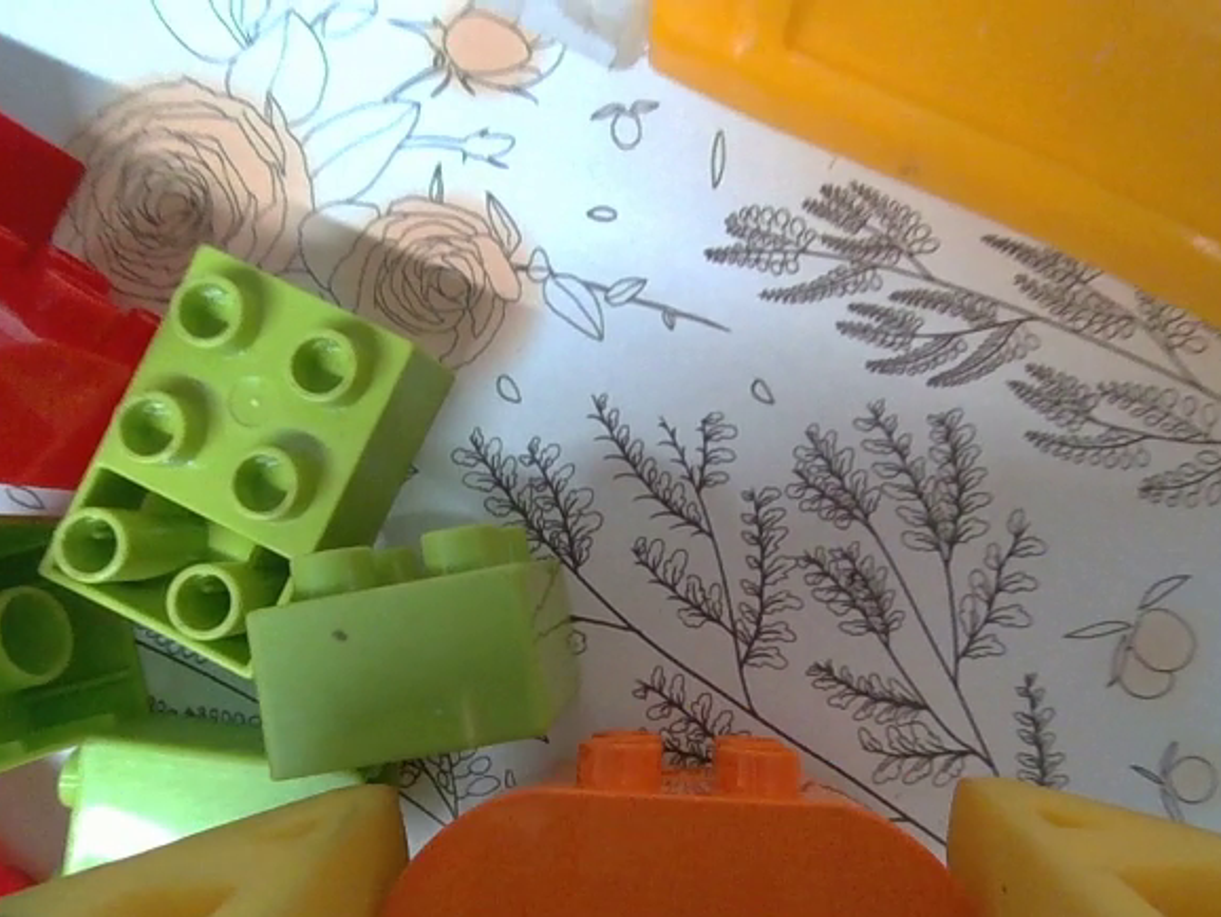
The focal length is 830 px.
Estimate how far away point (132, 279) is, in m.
0.125
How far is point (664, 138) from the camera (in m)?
0.124
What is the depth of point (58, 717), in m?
0.111
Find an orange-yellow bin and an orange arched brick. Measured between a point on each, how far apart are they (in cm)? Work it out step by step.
Orange-yellow bin: pixel (1042, 127), depth ≈ 8.7 cm
Orange arched brick: pixel (683, 899), depth ≈ 7.8 cm
Gap across the image ≈ 8.7 cm
Depth gap = 8.7 - 7.8 = 0.9 cm
Distance = √(gap across the image² + depth gap²) = √(8.7² + 0.9²) = 8.7 cm
